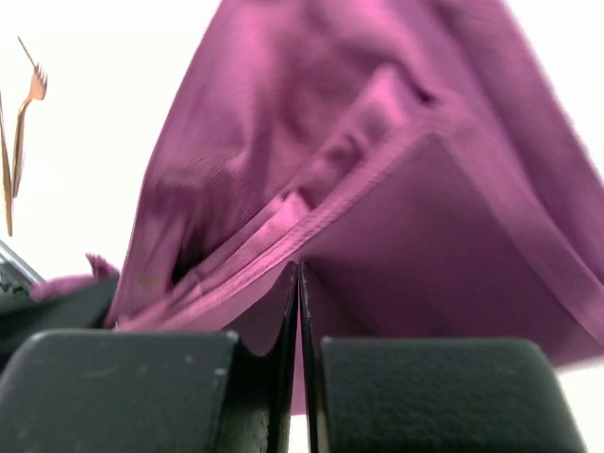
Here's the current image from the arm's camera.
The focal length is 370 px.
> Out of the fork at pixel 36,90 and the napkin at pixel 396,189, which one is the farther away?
the fork
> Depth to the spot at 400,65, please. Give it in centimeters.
12 centimeters
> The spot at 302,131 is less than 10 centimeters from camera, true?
no
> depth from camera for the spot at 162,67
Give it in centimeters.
20 centimeters
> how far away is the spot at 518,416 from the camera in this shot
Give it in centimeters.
3 centimeters
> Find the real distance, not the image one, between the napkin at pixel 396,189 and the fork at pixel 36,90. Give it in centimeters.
35 centimeters
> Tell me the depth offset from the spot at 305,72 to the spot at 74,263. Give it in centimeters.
20 centimeters
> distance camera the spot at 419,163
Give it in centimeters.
11 centimeters
